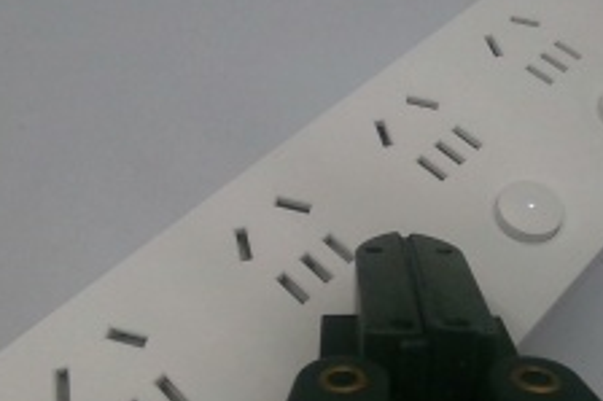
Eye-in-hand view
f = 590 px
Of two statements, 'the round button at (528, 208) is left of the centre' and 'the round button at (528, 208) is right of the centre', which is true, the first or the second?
the second

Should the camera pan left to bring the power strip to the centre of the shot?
no

